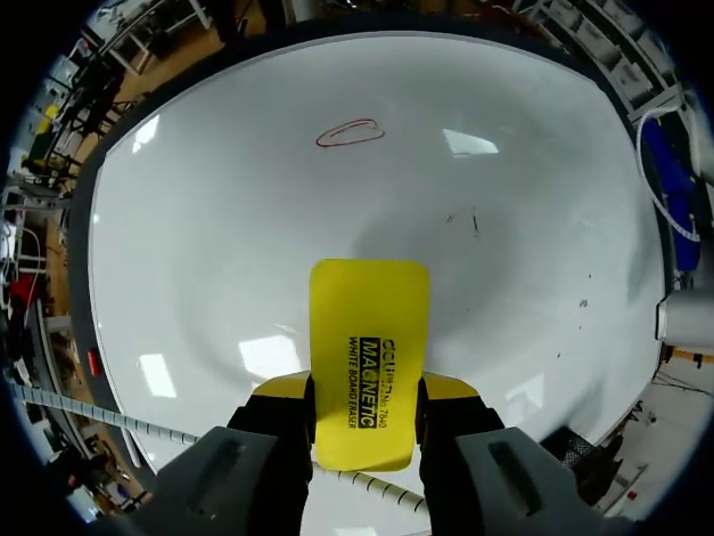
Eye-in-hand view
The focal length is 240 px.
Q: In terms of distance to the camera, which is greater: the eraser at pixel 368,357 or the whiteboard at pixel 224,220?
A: the whiteboard
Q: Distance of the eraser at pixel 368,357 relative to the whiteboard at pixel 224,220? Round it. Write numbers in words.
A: fifteen centimetres
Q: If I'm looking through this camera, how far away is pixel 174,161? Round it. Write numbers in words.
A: seventeen centimetres
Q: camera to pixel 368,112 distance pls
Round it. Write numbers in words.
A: sixteen centimetres
